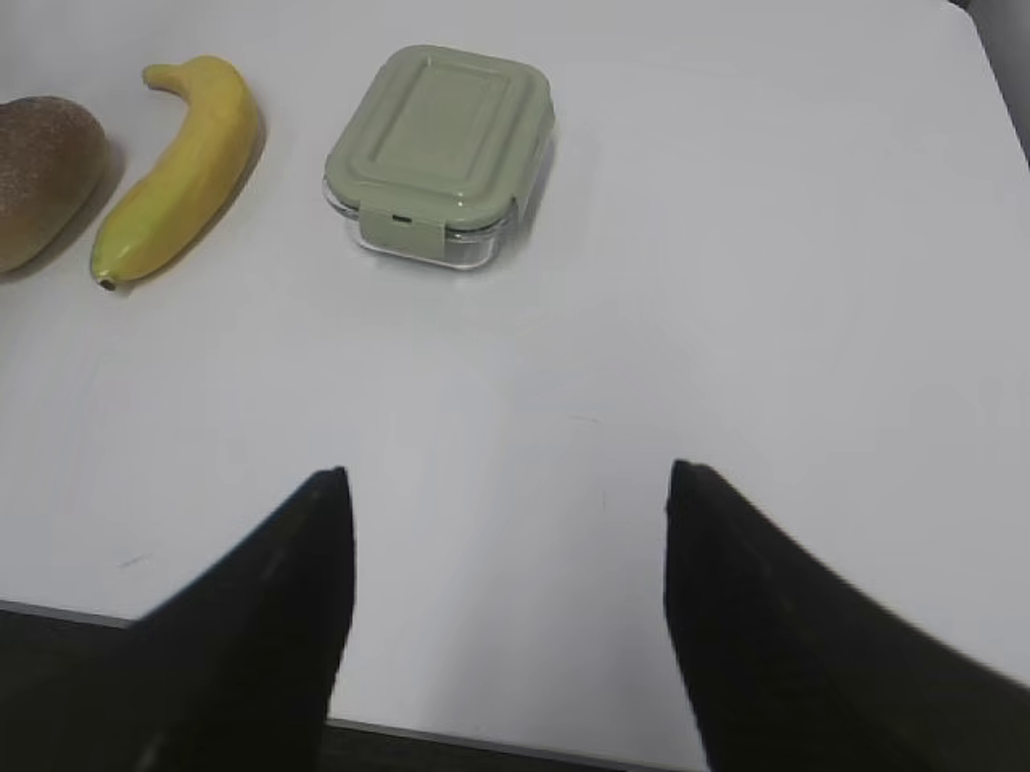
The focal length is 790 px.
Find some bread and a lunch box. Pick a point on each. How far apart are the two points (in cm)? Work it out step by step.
Bread: at (41, 169), depth: about 41.4 cm
Lunch box: at (436, 137), depth: about 43.2 cm
Offset in the image plane: about 20.5 cm
Depth offset = 43.2 - 41.4 = 1.8 cm
Total distance = sqrt(offset in the image plane^2 + depth offset^2) = sqrt(20.5^2 + 1.8^2) = 20.6 cm
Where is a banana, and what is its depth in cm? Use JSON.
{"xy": [179, 163], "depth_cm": 44.1}
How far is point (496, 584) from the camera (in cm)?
34.9
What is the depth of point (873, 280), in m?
0.459
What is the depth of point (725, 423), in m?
0.401
